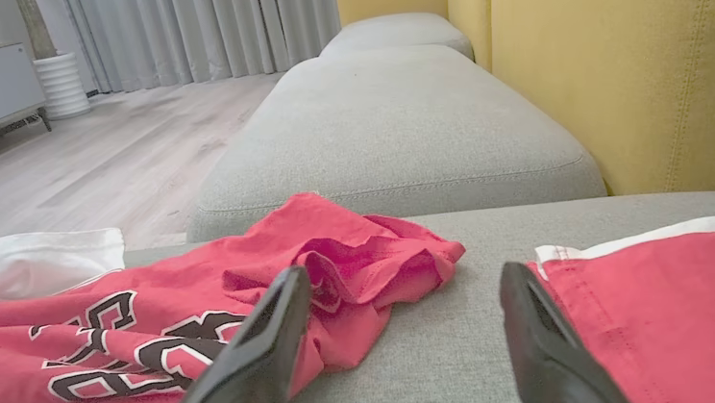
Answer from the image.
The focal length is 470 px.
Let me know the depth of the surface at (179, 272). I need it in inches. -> 13.2 inches
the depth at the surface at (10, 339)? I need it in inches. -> 11.4 inches
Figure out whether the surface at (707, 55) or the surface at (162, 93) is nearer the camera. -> the surface at (707, 55)
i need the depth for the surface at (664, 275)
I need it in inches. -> 9.0 inches
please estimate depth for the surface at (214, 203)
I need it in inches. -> 24.6 inches
